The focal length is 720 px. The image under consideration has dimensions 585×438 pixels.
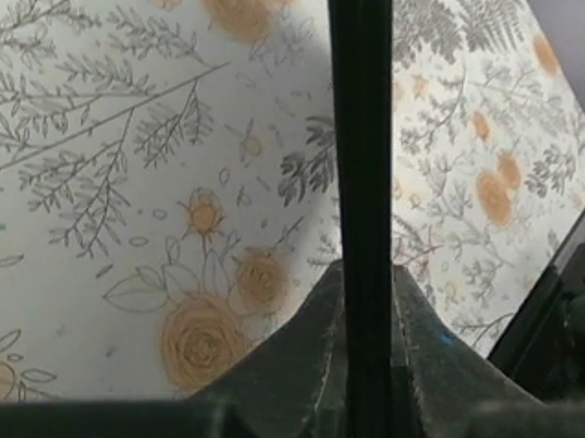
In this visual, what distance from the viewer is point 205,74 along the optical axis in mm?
328

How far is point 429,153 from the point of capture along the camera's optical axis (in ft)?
1.427

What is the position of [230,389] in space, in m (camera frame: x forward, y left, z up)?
(0.085, 0.007, -0.020)

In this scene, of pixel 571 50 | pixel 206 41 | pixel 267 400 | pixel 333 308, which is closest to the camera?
pixel 267 400

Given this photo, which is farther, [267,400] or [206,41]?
[206,41]

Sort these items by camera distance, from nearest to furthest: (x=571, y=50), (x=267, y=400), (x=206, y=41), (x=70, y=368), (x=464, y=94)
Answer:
1. (x=267, y=400)
2. (x=70, y=368)
3. (x=206, y=41)
4. (x=464, y=94)
5. (x=571, y=50)

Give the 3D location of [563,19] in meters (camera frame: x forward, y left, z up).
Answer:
(0.668, -0.263, 0.194)

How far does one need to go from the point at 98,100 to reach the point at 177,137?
3.6 cm

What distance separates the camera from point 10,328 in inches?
9.30

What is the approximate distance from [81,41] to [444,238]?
0.228 metres

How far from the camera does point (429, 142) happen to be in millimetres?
439

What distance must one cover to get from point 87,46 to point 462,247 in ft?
0.798

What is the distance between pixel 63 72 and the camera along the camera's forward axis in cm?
27.8

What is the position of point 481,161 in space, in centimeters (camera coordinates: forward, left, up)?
(47.6, -12.7, 3.9)

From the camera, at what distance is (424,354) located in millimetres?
95

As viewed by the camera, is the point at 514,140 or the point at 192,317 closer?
the point at 192,317

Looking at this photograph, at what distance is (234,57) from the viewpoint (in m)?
0.343

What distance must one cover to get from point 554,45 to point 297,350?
0.666 m

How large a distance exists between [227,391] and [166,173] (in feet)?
0.718

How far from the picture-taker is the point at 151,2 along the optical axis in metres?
0.319

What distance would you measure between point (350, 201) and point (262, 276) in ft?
0.782

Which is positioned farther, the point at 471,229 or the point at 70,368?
the point at 471,229

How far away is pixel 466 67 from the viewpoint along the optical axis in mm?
504
